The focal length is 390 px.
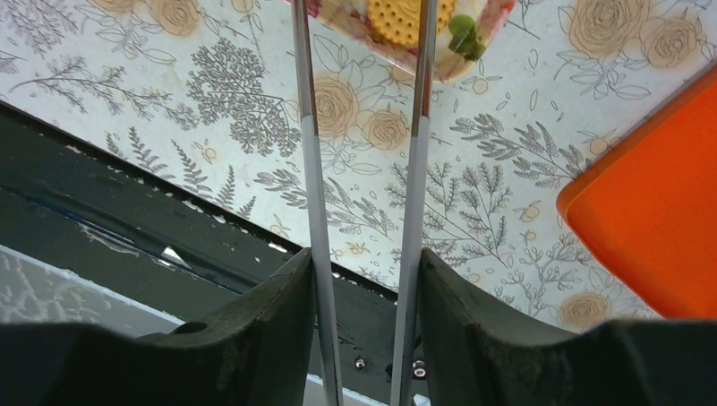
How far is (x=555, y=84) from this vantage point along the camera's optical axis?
23.3 cm

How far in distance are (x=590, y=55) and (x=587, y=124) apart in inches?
1.67

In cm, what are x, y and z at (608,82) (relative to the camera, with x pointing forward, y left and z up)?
(23.0, -15.2, 7.3)

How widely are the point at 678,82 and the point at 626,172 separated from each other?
5.9 cm

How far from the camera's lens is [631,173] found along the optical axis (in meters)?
0.249

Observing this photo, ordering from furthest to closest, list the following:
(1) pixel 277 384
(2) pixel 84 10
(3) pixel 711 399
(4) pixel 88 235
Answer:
1. (4) pixel 88 235
2. (2) pixel 84 10
3. (1) pixel 277 384
4. (3) pixel 711 399

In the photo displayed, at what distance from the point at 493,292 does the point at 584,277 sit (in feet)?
0.230

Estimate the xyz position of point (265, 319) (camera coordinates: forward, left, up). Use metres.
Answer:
(0.077, 0.019, -0.023)

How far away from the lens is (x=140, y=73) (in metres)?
0.255

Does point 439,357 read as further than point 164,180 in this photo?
No

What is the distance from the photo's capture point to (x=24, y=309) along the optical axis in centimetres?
36.3

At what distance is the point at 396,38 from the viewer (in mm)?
217

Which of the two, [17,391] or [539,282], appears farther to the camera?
[539,282]

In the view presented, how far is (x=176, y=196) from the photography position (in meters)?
0.296

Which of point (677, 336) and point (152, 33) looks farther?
point (152, 33)

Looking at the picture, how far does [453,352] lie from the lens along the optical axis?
0.069m

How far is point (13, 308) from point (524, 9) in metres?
0.487

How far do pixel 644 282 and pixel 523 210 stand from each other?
11.7 centimetres

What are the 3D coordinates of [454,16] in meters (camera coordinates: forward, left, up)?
(0.217, -0.054, 0.105)

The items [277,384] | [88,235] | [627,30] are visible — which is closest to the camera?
[277,384]

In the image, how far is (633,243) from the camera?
0.273 metres

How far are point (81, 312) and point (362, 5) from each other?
36.0cm

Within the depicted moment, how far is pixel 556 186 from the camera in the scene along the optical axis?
0.863 feet
